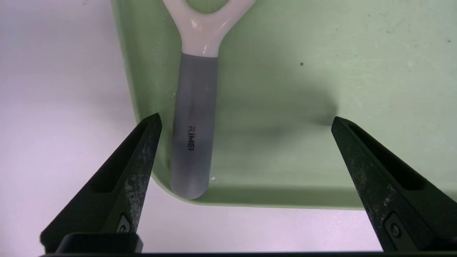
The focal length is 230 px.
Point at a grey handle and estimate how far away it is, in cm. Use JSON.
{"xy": [197, 84], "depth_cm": 10.8}
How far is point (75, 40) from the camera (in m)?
0.123
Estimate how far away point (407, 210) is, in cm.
6.9
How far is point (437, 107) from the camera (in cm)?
12.3
